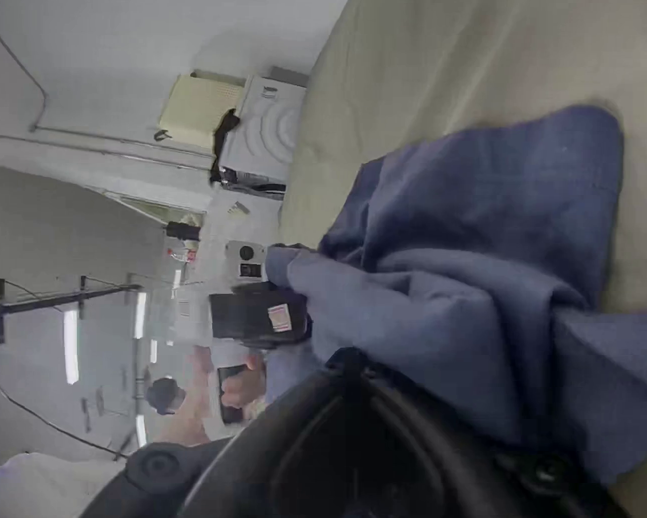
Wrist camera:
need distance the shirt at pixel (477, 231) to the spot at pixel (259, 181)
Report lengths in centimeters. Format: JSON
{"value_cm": 132.9}
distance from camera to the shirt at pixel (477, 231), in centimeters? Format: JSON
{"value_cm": 9.6}
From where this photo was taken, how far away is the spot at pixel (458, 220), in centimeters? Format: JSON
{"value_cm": 10.2}
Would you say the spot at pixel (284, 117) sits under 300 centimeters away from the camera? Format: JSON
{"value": true}
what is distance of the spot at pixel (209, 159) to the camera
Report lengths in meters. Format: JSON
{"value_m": 2.026}
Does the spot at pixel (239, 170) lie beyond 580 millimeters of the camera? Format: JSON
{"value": true}
